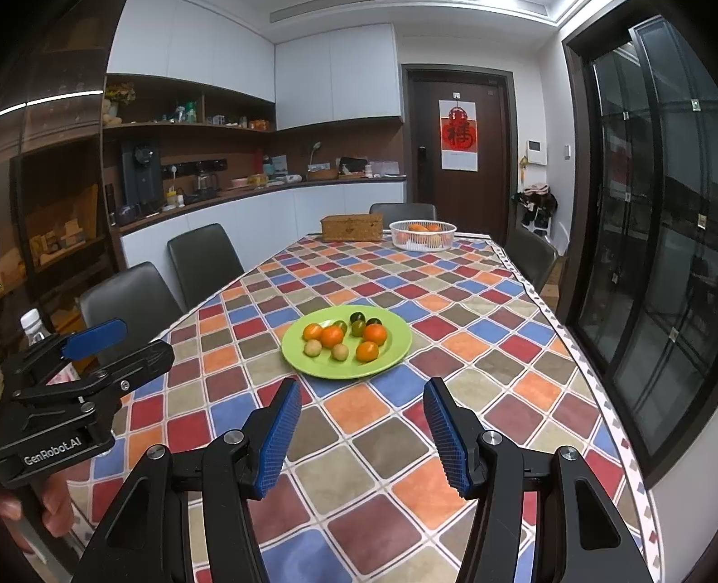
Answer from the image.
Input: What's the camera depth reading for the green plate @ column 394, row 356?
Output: Looking through the camera, the green plate @ column 394, row 356 is about 408 millimeters away.
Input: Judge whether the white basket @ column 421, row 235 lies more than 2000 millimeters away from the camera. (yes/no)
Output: no
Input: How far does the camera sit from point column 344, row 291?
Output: The distance between the lens and point column 344, row 291 is 690 millimeters.
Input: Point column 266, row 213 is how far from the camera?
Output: Point column 266, row 213 is at a depth of 1787 millimeters.
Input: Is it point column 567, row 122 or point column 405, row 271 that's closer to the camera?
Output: Out of point column 567, row 122 and point column 405, row 271, closest to the camera is point column 405, row 271.
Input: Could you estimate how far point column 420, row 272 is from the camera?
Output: Relative to the camera, point column 420, row 272 sits at a depth of 792 millimeters.
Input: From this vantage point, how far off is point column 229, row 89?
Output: As far as I can tell, point column 229, row 89 is 1352 millimeters from the camera.
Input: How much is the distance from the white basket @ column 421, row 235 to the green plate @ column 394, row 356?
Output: A string stretched from the white basket @ column 421, row 235 to the green plate @ column 394, row 356 would measure 623 millimeters.
